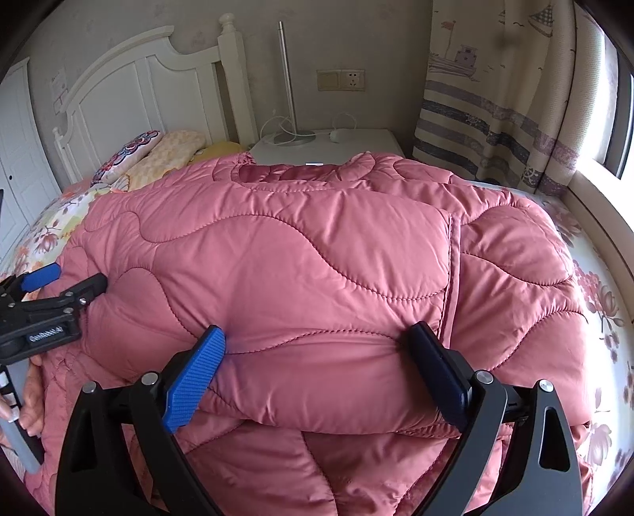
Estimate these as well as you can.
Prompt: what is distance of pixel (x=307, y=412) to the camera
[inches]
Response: 3.3 inches

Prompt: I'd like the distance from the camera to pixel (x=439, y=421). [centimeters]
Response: 7.6 centimeters

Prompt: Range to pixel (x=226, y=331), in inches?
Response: 4.1 inches

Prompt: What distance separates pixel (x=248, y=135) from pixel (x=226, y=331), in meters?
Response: 0.955 meters

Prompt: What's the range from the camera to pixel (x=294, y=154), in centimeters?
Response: 70.3 centimeters

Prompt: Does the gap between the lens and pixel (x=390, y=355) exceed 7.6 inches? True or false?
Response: false

